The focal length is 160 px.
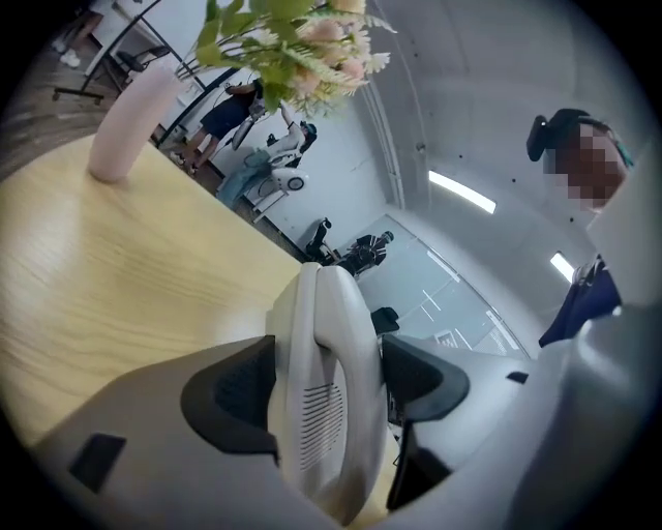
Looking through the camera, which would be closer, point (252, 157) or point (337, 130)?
point (252, 157)

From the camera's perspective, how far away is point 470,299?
2150 mm

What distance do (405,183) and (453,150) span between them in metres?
1.418

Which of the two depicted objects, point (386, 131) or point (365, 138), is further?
point (365, 138)

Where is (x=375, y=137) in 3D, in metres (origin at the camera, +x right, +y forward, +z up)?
(0.960, 2.699, 2.655)

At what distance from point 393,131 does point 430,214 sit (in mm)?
2034

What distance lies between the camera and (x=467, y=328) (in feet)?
6.483

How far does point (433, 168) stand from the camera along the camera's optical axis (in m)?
2.951

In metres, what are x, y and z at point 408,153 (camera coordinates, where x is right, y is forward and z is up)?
(1.791, 2.956, 2.526)

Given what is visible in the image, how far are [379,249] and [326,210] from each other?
163.9 centimetres

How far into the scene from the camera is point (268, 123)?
74.61 inches

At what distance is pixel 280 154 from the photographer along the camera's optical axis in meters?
1.416

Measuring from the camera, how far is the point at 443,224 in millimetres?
3007

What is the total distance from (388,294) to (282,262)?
2.831 metres

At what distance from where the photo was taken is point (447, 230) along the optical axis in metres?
2.905

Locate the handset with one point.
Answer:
(355,340)

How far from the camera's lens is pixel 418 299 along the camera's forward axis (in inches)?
101.80

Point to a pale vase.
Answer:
(129, 125)

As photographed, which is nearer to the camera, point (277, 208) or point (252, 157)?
point (252, 157)
